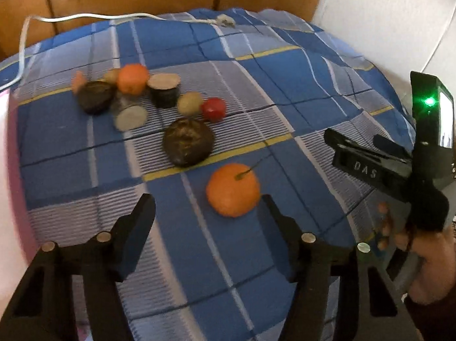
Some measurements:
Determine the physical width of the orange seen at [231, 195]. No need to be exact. 4 centimeters or so.
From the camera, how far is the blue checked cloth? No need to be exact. Roughly 12 centimeters.
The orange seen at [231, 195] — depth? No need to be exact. That's 13 centimeters.
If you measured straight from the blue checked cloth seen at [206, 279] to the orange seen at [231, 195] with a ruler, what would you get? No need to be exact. My estimate is 6 centimeters.
